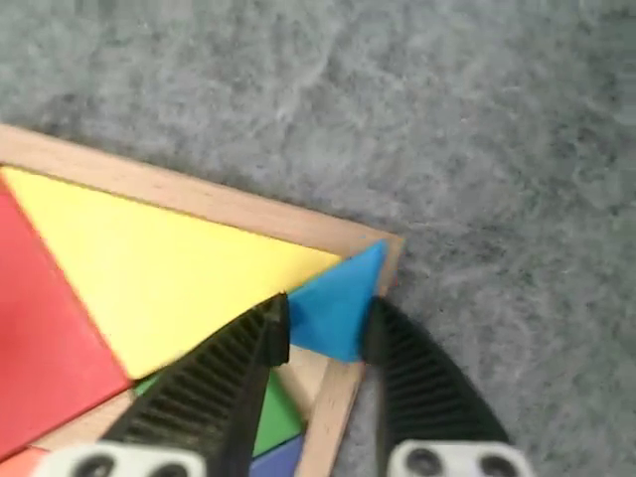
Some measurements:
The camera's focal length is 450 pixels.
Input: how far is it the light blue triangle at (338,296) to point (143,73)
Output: About 8.2 cm
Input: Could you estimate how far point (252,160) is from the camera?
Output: About 12.9 cm
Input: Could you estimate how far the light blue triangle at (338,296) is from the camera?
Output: About 12.6 cm
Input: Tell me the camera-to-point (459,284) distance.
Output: About 13.4 cm
